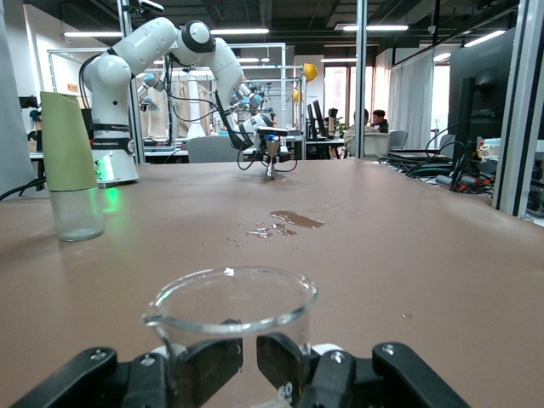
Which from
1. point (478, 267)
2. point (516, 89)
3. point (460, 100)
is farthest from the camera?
point (460, 100)

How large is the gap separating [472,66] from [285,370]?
1344 mm

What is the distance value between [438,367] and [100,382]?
0.770 ft

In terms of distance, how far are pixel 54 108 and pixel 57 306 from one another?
312mm

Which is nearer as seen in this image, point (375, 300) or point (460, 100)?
point (375, 300)

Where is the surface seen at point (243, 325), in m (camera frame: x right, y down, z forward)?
(-0.009, 0.037, 0.100)

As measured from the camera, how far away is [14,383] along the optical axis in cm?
23.6

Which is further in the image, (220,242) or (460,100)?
(460,100)

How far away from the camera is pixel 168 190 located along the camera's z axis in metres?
0.968

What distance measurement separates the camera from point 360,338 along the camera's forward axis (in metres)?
0.277

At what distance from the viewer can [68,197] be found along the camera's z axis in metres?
0.519

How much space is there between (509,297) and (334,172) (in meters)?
0.948

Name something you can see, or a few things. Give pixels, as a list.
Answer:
- clear glass beaker [230, 323]

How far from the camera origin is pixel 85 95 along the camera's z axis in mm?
1082

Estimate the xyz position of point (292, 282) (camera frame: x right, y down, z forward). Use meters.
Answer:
(0.008, 0.032, 0.136)

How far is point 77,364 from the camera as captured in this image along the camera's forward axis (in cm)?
9.6

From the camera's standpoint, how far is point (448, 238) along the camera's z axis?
51.3 centimetres

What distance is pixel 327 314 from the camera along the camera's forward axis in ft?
1.025
